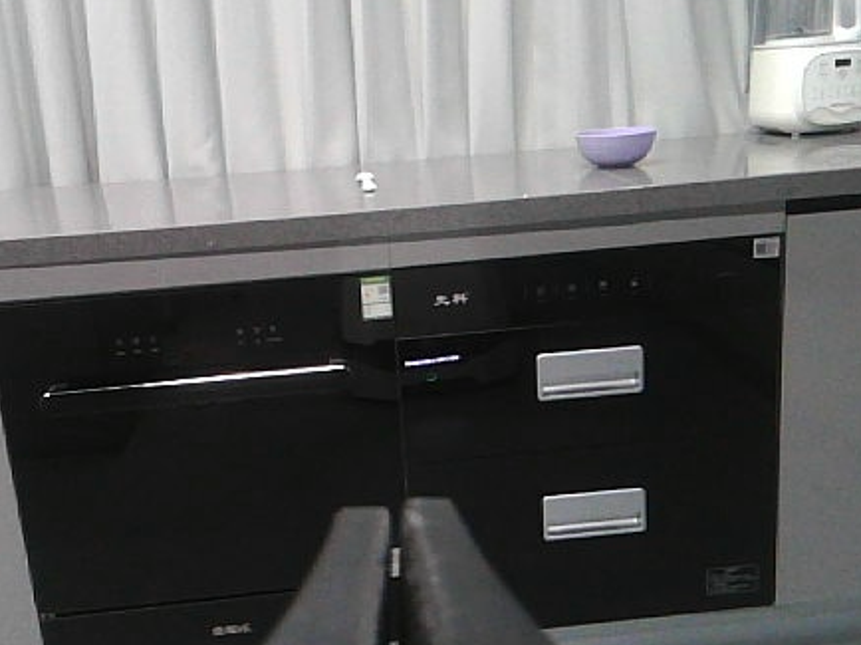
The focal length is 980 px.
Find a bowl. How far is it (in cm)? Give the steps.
Pixel: (619, 145)
Opposite edges: (581, 149), (652, 144)
Span in the image = √((652 - 581)² + (149 - 144)²) = 71 px
Actual span ≈ 11.3 cm
Distance from the camera = focal length × actual span / span in the image = 980 × 11.3 / 71 = 156.0 cm
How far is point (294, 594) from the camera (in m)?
1.552
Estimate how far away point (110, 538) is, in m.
1.496
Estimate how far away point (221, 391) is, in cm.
145.2
